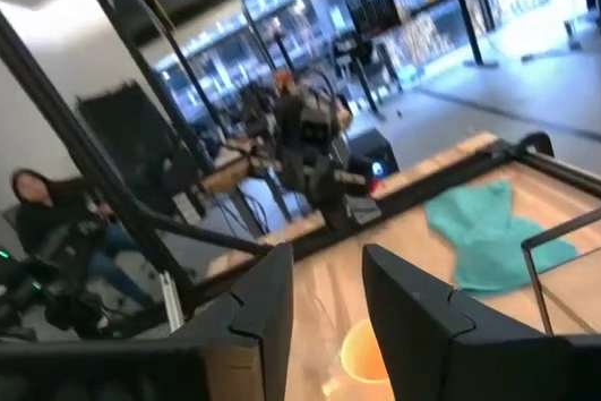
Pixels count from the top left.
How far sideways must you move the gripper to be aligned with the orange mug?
right by 49mm

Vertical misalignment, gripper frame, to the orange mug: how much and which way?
down by 232mm

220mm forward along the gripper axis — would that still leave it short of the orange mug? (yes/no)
no

